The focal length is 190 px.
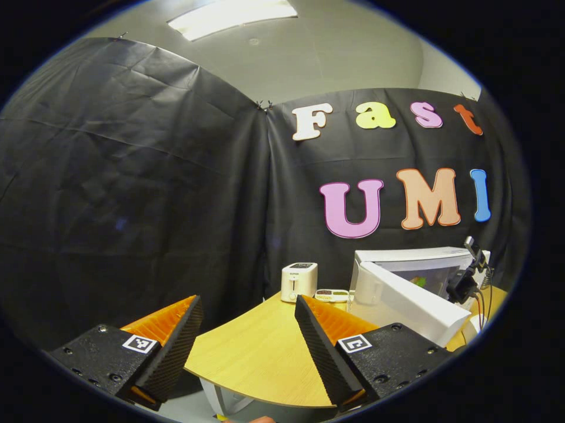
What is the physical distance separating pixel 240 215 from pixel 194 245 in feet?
0.944

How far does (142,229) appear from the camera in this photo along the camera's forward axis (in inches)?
16.07

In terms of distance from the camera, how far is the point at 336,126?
952 mm

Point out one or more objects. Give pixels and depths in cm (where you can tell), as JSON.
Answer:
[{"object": "wooden table", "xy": [255, 352], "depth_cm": 31.2}, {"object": "microwave", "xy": [414, 262]}, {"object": "flat tray", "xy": [332, 294], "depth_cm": 73.7}, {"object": "small white appliance", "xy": [298, 281], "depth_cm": 67.6}]

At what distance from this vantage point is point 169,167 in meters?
0.504

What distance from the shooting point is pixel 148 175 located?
43.5 centimetres

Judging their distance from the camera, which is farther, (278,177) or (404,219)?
(278,177)

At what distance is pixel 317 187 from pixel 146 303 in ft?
3.004

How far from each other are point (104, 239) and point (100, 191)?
5.63 inches

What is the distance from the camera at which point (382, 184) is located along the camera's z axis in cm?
78.9

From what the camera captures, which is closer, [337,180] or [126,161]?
[126,161]

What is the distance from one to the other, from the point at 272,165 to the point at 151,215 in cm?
77.8

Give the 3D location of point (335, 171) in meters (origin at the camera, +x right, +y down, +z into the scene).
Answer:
(0.275, -0.225, 0.911)

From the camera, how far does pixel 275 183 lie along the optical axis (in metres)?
1.035

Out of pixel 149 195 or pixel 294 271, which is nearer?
pixel 149 195

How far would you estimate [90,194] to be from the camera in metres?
0.277

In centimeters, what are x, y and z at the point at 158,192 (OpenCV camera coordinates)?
(-36.1, -6.6, 46.5)

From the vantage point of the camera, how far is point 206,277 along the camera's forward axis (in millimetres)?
593
